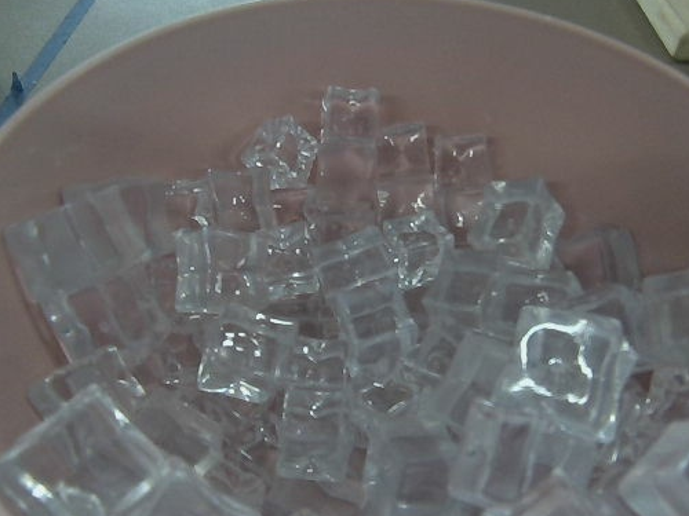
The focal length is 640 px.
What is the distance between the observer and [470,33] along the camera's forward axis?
0.701 ft

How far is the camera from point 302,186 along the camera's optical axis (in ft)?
0.725

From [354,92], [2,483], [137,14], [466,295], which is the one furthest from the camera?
[137,14]

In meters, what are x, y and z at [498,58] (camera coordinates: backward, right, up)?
(-0.214, 0.051, 0.066)

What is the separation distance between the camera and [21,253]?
0.162 metres

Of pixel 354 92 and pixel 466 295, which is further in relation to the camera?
pixel 354 92

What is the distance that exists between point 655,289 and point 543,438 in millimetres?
59

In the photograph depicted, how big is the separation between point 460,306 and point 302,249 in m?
0.054

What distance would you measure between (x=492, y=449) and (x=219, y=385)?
0.254 feet

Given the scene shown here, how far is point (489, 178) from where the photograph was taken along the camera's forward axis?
8.88 inches

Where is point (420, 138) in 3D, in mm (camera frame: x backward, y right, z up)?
(-226, 27, 42)

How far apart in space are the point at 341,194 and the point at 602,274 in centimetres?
8.9

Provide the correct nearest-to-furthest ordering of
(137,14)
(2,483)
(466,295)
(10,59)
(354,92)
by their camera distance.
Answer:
(2,483) → (466,295) → (354,92) → (10,59) → (137,14)

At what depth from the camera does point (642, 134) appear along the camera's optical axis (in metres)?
0.198

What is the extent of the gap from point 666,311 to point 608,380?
3.1 cm

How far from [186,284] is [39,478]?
0.286 feet

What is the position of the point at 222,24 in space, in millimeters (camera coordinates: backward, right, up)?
(-208, -39, 75)

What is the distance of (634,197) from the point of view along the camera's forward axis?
204mm

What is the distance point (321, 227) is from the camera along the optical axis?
0.709ft

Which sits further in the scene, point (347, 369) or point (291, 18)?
point (291, 18)

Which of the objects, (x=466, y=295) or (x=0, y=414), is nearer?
(x=0, y=414)

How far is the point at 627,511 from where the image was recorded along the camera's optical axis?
0.124m

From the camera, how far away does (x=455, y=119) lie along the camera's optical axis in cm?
22.8
